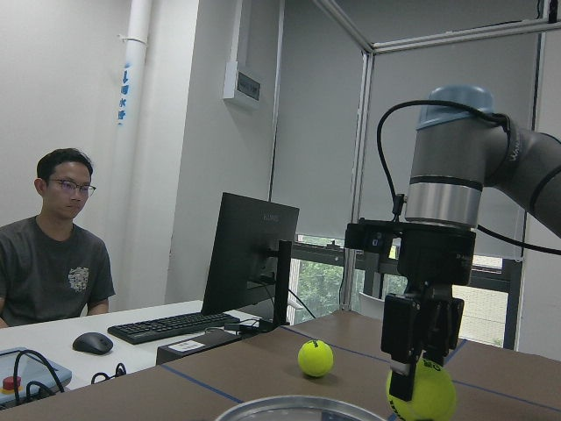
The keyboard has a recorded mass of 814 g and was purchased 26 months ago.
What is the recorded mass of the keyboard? 814 g
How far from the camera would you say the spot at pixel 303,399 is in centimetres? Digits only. 63
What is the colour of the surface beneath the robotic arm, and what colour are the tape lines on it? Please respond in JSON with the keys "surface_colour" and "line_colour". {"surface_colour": "brown", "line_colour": "blue"}
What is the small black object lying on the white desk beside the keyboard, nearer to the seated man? A computer mouse
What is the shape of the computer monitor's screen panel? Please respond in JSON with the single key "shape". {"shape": "rectangular"}
